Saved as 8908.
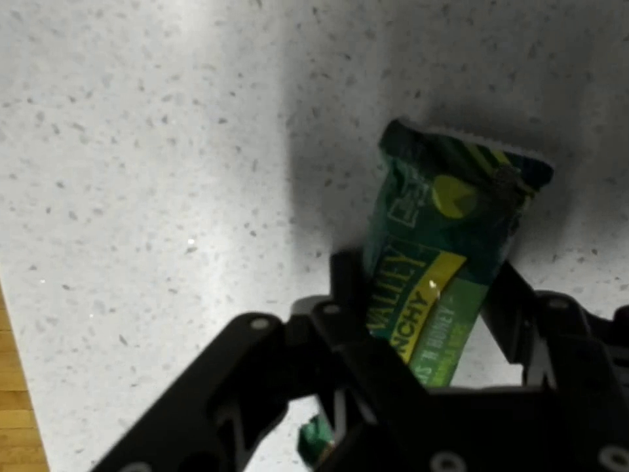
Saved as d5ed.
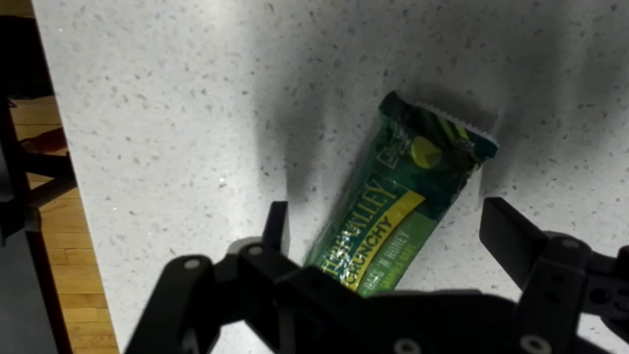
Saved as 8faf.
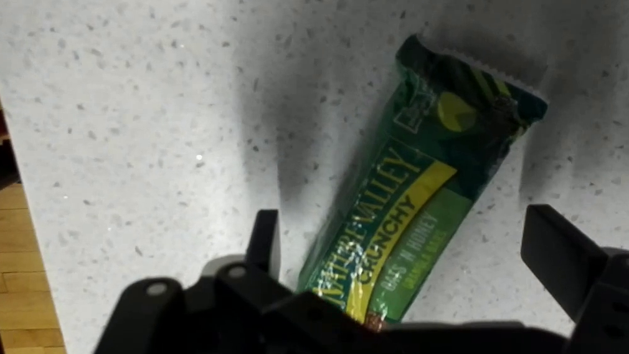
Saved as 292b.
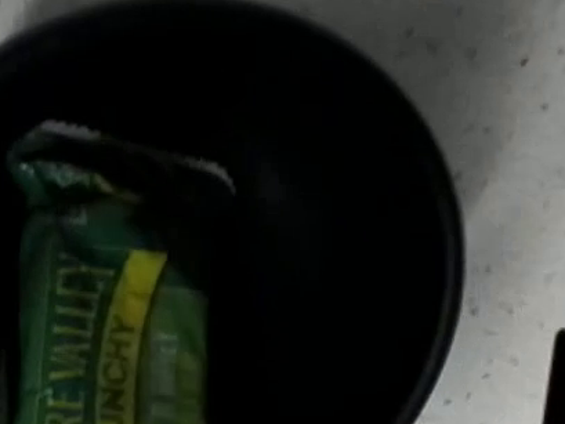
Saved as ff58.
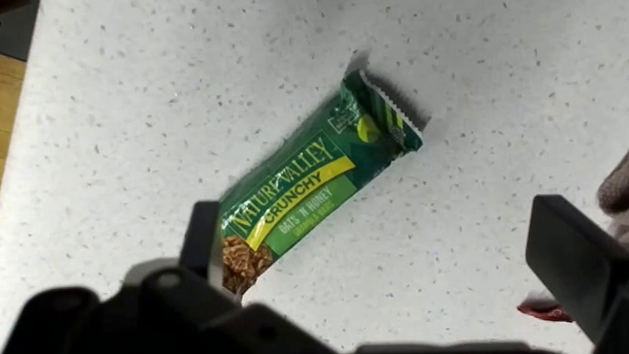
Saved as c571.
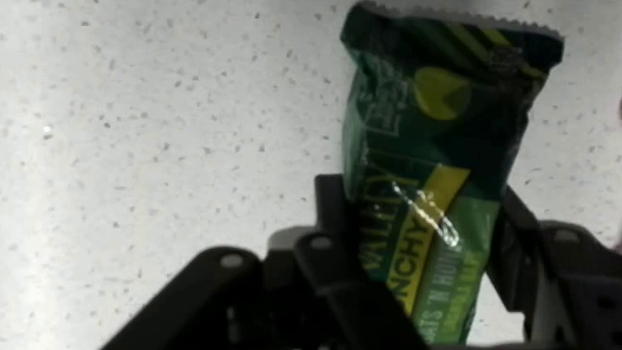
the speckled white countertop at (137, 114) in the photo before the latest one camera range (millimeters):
275
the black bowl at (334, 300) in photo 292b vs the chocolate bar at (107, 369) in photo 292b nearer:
chocolate bar
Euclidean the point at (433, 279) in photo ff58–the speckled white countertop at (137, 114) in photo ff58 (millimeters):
194
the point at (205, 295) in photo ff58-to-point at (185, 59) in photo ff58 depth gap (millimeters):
163
